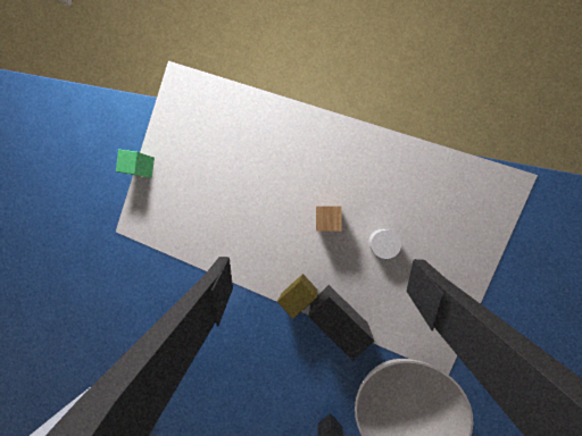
### please estimate depth for the spot at (435,234)
Use mm. A rough figure will do. Digits only.
387

### which is deeper the cap at (384,243) or the spot at (134,327)
spot at (134,327)

### Relative to the camera, is the spot at (281,385) nearer than the cube at (329,218)? True or false?
false

### does the camera sit more than 200 mm from the bowl at (412,402)
True or false?
true

### Depth estimate for the block at (298,296), please. Use mm. A rough figure will do. Digits only.
379

### Please compare the spot at (404,299) and the spot at (455,5) and say which is nearer to the camera.
spot at (404,299)

